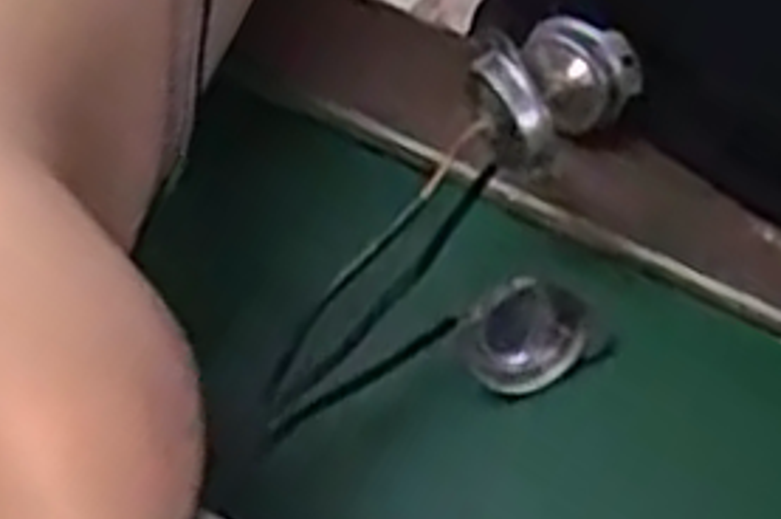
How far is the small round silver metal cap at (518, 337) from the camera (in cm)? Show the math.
Opposite edges: (460, 333), (592, 333)
True size ≈ 2.9 cm
Size in the image = 592 - 460 = 132 px
Focal length ≈ 1720 px
Depth = focal length * true size / size in the image = 1720 * 2.9 / 132 = 37.8 cm
